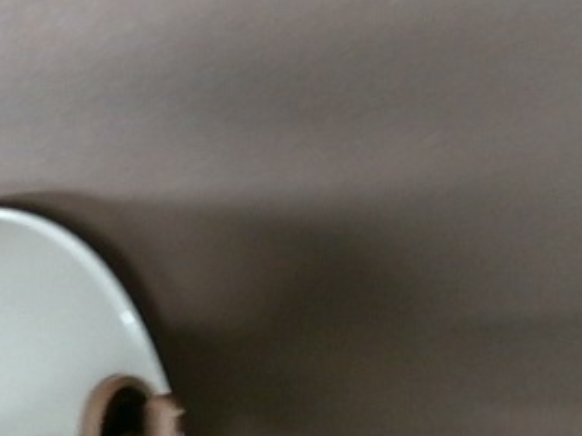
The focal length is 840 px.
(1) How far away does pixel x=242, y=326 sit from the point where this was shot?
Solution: The camera is 0.236 m from pixel x=242, y=326.
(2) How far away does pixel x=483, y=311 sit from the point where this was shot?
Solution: The camera is 0.214 m from pixel x=483, y=311.
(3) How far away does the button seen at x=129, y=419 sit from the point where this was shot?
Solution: The camera is 0.210 m from the button seen at x=129, y=419.
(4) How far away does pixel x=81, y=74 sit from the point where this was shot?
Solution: The camera is 0.228 m from pixel x=81, y=74.
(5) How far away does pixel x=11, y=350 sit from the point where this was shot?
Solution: The camera is 0.187 m from pixel x=11, y=350.
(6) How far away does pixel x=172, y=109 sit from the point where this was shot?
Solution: The camera is 0.224 m from pixel x=172, y=109.
